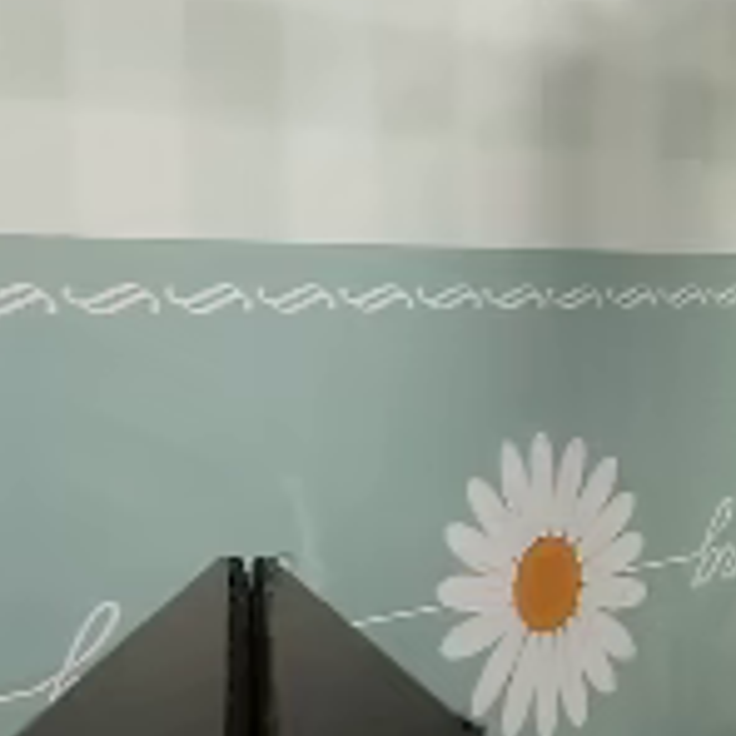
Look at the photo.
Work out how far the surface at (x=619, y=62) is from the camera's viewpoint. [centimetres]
49.1

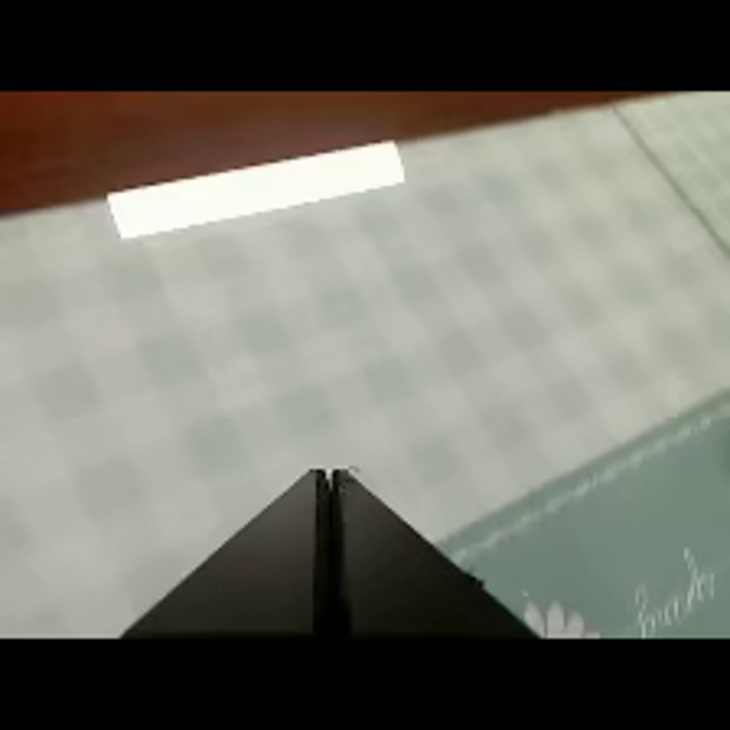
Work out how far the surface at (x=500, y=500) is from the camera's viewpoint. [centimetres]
59.6

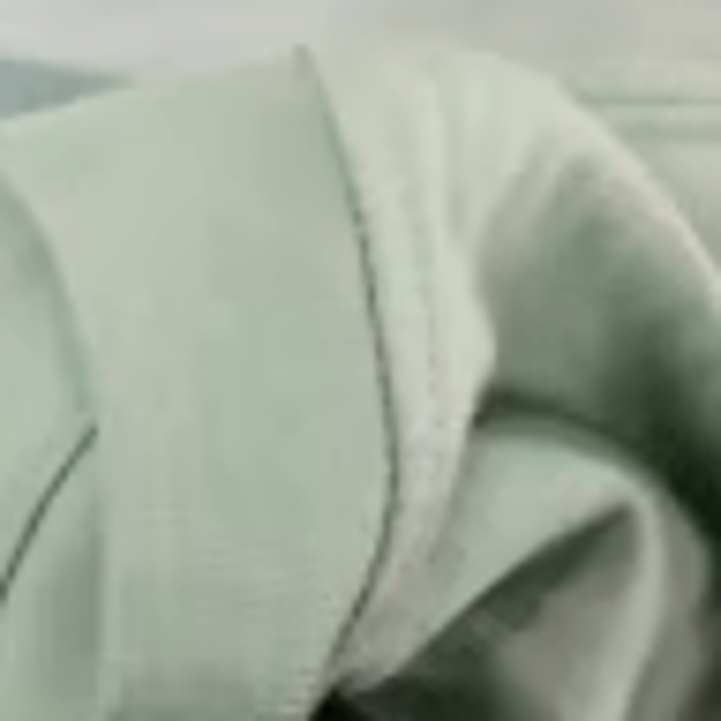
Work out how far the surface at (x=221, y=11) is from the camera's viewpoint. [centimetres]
29.8

